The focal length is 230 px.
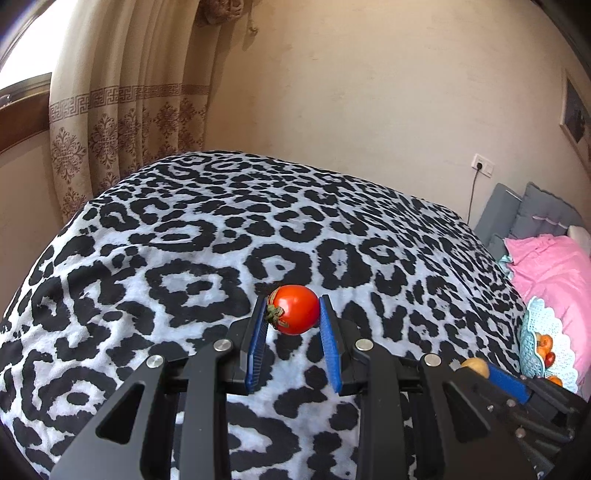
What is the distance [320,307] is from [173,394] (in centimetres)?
8.3

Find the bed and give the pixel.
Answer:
[192, 255]

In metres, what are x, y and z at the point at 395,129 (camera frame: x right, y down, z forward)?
(0.501, -0.563, 0.932)

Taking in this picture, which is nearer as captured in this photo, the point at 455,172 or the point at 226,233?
the point at 226,233

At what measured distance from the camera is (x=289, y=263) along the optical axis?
0.237 meters

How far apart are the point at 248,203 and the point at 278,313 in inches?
8.98

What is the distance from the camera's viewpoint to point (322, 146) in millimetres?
1039

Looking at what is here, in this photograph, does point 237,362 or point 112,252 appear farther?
point 112,252

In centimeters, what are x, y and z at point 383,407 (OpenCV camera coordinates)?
(2.6, 4.6, 4.8)

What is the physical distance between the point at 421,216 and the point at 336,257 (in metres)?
0.291

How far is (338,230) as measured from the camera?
0.301 meters

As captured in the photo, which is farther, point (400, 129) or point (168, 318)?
point (400, 129)

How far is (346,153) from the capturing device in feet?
3.410

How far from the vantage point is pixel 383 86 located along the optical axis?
824 mm

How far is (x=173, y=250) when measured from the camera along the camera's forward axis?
0.653 feet

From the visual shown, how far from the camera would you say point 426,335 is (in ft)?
0.646

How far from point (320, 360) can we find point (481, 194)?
1.455 m

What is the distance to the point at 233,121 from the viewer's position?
1.013 m

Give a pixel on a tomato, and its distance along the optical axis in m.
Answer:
(294,309), 0.110 m
